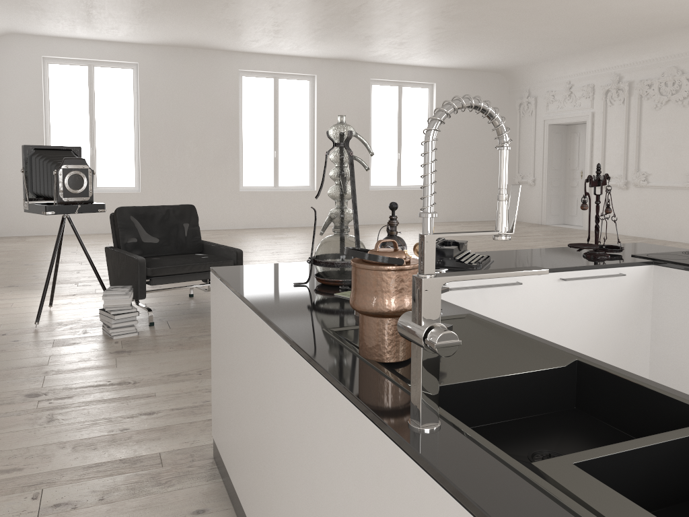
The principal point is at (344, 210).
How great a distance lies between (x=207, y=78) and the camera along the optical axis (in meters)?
12.6

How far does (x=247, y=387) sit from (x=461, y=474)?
129cm

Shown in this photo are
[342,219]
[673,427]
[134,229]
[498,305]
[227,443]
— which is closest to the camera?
[673,427]

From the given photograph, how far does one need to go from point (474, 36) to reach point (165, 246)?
7758 millimetres

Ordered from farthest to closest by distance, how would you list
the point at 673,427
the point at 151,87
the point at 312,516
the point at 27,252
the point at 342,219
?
the point at 151,87 > the point at 27,252 > the point at 342,219 > the point at 312,516 > the point at 673,427

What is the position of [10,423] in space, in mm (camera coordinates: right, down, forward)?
(-1739, 1107, 3095)

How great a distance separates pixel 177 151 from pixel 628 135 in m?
9.28

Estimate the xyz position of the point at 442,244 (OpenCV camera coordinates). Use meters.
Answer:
(0.49, 0.17, 2.95)

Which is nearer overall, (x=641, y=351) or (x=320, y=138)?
(x=641, y=351)

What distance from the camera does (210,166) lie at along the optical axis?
41.8 feet

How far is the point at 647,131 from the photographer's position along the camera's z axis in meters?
11.7

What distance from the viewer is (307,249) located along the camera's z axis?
9.80m

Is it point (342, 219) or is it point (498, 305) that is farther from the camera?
point (498, 305)

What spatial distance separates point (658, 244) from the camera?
10.8m

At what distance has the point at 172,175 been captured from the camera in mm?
12446

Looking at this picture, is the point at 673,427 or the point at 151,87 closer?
the point at 673,427

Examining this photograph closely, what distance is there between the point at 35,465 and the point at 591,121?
12.7 m

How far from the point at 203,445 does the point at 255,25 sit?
8776 millimetres

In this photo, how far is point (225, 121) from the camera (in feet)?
42.0

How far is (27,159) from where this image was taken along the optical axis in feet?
17.0

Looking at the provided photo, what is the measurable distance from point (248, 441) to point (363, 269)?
1025 millimetres

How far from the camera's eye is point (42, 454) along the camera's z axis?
2765 millimetres

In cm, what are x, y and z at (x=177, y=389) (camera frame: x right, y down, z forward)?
(-100, 108, 359)
